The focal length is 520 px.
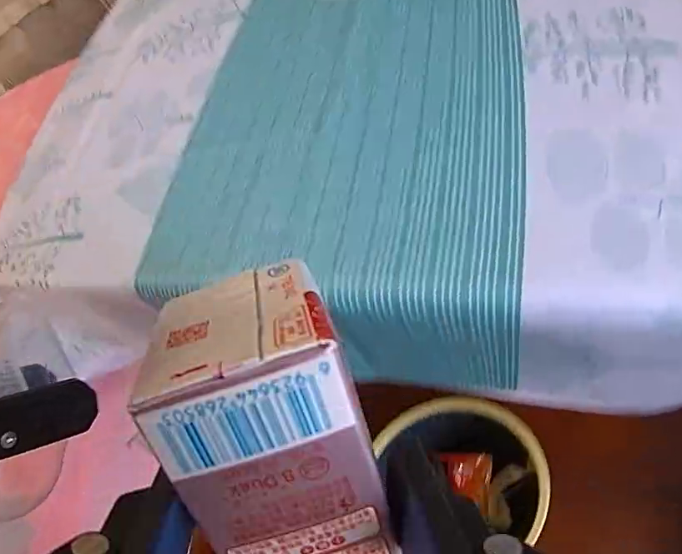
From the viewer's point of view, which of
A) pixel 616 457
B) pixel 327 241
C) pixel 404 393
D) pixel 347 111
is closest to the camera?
pixel 327 241

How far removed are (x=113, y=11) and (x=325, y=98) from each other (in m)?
0.412

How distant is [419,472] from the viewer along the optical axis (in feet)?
0.313

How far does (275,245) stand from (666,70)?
10.09 inches

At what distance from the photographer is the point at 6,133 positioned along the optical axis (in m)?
0.813

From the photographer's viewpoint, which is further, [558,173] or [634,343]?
[558,173]

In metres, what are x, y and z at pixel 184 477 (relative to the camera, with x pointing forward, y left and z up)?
(0.085, 0.028, -0.037)

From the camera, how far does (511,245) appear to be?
0.760ft

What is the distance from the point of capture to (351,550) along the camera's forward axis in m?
0.097

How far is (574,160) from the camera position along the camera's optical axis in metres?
0.238

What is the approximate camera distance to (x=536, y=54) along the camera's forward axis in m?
0.275

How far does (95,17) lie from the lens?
1247 mm

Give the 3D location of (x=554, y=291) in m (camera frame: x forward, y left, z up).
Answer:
(0.215, -0.096, -0.005)

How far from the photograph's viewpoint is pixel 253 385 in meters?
0.082

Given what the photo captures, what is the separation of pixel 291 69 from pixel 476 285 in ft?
0.695

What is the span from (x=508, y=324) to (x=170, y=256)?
201 mm

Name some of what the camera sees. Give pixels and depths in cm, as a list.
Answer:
- table (668,158): 22.0 cm
- pink drink carton (293,492): 9.0 cm
- bin (530,451): 55.1 cm

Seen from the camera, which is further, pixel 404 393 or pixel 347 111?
pixel 404 393
